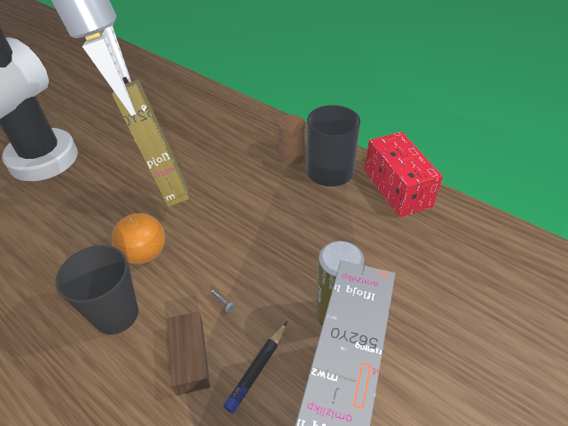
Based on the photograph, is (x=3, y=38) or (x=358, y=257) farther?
(x=3, y=38)

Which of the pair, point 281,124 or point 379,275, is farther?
point 281,124

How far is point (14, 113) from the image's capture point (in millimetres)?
743

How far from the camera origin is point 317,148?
74.5 cm

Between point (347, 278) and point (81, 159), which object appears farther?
point (81, 159)

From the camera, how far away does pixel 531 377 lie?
1.813ft

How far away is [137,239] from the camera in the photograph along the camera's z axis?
25.09 inches

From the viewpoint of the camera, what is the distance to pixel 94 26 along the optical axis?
53.3 centimetres

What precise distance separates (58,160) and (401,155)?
24.17 inches

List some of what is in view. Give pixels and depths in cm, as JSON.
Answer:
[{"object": "block", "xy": [187, 353], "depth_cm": 55.4}, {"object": "cup", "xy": [96, 280], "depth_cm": 60.9}, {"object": "mug", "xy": [332, 150], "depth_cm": 73.5}, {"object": "box", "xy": [153, 145], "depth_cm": 64.7}]

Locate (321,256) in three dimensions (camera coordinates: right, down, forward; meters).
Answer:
(0.044, 0.051, 0.522)

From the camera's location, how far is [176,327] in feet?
1.900

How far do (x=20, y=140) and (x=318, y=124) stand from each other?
20.68 inches

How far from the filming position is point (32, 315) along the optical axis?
62.8cm

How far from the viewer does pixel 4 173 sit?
838mm

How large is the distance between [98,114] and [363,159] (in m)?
0.578

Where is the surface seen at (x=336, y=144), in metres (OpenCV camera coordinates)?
(0.086, -0.112, 0.725)

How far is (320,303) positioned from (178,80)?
715 millimetres
